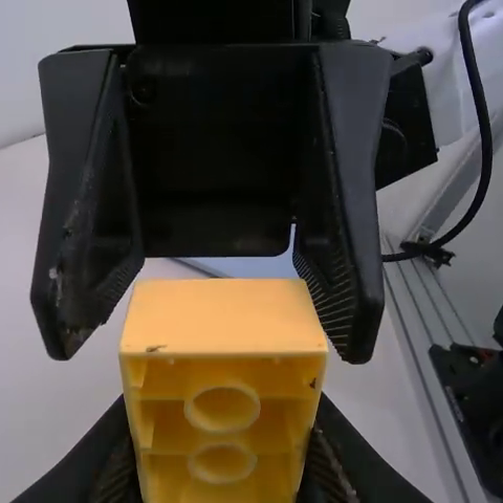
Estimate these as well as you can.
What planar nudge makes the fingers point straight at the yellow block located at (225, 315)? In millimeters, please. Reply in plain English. The horizontal and vertical correction to target the yellow block is 1 mm right and 32 mm up.
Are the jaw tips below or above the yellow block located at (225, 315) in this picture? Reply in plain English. In the picture, the jaw tips are below the yellow block located at (225, 315).
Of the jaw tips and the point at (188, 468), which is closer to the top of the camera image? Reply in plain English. The jaw tips are closer to the top edge than the point at (188, 468).
